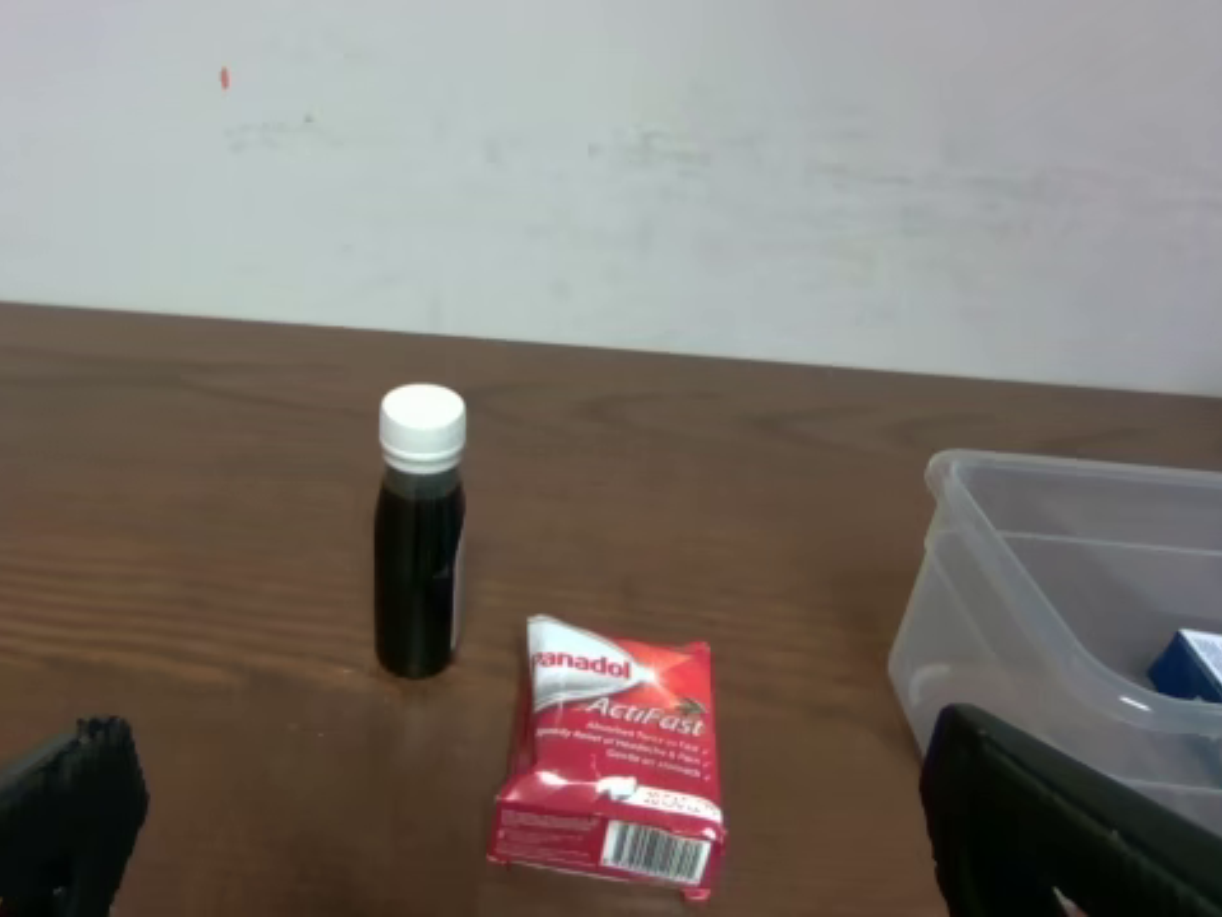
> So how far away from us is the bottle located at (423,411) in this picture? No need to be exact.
28 cm
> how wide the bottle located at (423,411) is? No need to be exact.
3 cm
